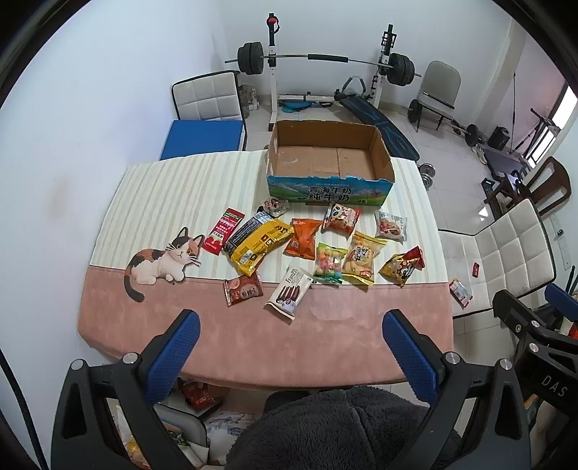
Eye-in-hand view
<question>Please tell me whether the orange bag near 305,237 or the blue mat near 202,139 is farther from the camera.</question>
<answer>the blue mat</answer>
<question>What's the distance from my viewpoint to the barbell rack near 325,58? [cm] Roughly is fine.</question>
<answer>113 cm</answer>
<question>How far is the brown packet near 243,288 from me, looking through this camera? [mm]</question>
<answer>490 mm</answer>
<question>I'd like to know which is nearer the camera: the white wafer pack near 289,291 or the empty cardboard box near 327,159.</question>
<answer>the white wafer pack</answer>
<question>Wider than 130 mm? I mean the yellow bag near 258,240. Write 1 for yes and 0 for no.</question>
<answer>0</answer>
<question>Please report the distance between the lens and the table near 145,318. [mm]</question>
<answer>457 mm</answer>
